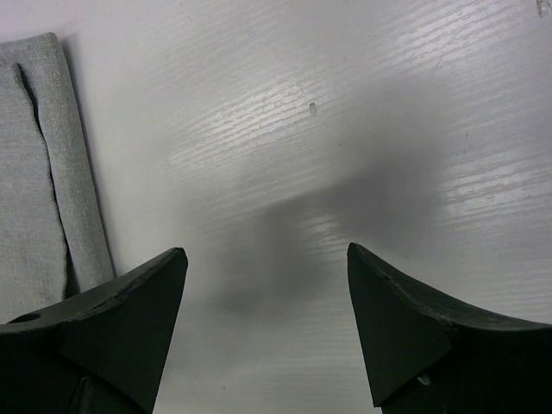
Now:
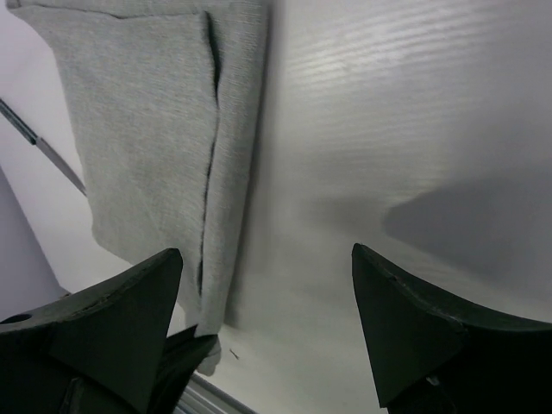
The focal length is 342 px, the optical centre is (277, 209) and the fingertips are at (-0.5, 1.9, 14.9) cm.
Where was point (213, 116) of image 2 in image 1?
[42, 149]
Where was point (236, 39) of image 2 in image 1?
[42, 72]
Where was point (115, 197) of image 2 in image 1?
out of view
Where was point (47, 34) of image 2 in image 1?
out of view
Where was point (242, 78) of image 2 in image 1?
[56, 105]
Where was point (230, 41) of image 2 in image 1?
[38, 76]
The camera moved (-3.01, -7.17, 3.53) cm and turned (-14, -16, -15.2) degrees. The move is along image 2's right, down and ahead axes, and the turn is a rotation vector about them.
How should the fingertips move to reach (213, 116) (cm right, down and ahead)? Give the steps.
In image 1: (42, 149)
Lens distortion: small
Corrected for the turn = (42, 149) rotated by (14, 16, 15.2) degrees = (180, 25)
Parallax in y = 25 - 116 = -91 px
Pixels from centre = 25 - 209 = -184 px
Depth = (focal length * move down - pixels from centre * move ahead) / parallax = (342 * (-7.17) - (-184) * 3.53) / (-91) = (-2452.14 - (-649.52)) / (-91) = -1802.62 / (-91) = 19.8 cm
Right of the camera = (x - centre x) * depth / focal length = (213 - 277) * 19.8 / 342 = -3.7 cm
Down from the camera = (y - centre y) * depth / focal length = (116 - 209) * 19.8 / 342 = -5.4 cm
Offset = (right, down, depth) - fingertips = (-3.7, -5.4, 19.8) - (-0.5, 1.9, 14.9) = (-3.2, -7.3, 4.9) cm
Between the fingers? no
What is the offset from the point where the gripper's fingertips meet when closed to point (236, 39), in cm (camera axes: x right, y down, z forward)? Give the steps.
In image 1: (42, 72)
Lens distortion: small
Corrected for the turn = (42, 72) rotated by (14, 16, 15.2) degrees = (192, -59)
Parallax in y = -59 - 39 = -98 px
Pixels from centre = -59 - 209 = -268 px
Depth = (focal length * move down - pixels from centre * move ahead) / parallax = (342 * (-7.17) - (-268) * 3.53) / (-98) = (-2452.14 - (-946.04)) / (-98) = -1506.1 / (-98) = 15.4 cm
Right of the camera = (x - centre x) * depth / focal length = (236 - 277) * 15.4 / 342 = -1.8 cm
Down from the camera = (y - centre y) * depth / focal length = (39 - 209) * 15.4 / 342 = -7.7 cm
Offset = (right, down, depth) - fingertips = (-1.8, -7.7, 15.4) - (-0.5, 1.9, 14.9) = (-1.3, -9.6, 0.5) cm
Between the fingers? no
